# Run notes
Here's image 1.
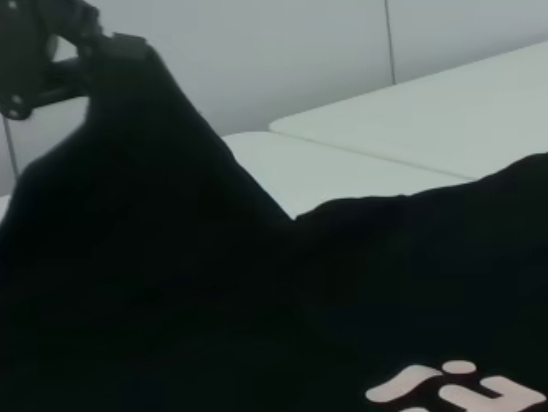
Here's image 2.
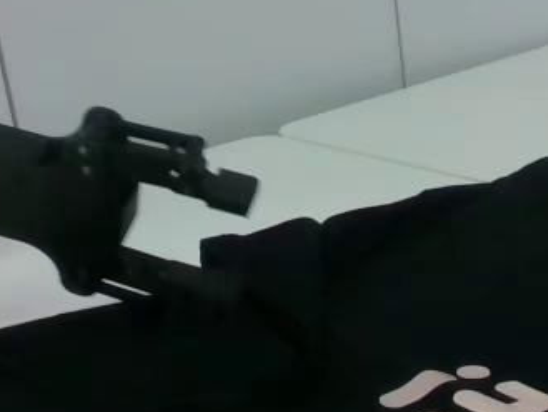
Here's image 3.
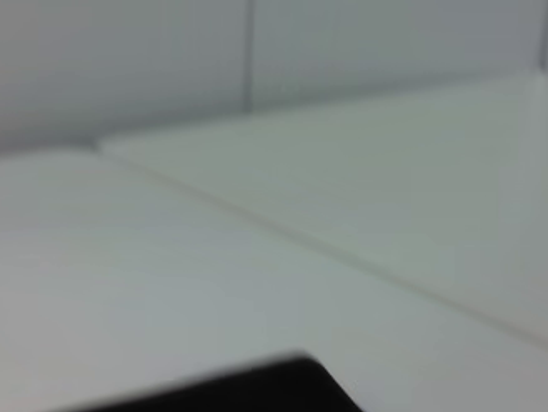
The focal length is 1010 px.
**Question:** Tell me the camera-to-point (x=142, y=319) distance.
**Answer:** around 20.0 in

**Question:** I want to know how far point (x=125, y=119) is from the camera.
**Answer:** around 33.9 in

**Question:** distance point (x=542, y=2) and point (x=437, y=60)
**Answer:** around 6.2 in

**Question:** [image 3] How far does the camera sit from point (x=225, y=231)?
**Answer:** around 25.4 in

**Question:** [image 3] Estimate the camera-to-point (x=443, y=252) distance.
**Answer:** around 24.2 in

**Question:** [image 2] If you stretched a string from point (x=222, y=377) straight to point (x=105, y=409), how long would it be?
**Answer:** around 2.1 in

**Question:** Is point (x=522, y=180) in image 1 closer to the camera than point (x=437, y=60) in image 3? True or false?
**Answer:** true

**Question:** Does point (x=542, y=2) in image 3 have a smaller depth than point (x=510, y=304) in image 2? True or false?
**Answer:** false

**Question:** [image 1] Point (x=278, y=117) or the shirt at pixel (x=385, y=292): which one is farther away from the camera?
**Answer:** point (x=278, y=117)

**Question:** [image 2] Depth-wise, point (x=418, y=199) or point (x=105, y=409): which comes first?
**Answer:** point (x=105, y=409)

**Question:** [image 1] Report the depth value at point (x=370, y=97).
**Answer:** around 38.1 in

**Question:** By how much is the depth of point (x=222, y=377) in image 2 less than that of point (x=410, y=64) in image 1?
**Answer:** 22.6 in

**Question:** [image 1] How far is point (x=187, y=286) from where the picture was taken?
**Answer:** around 21.4 in

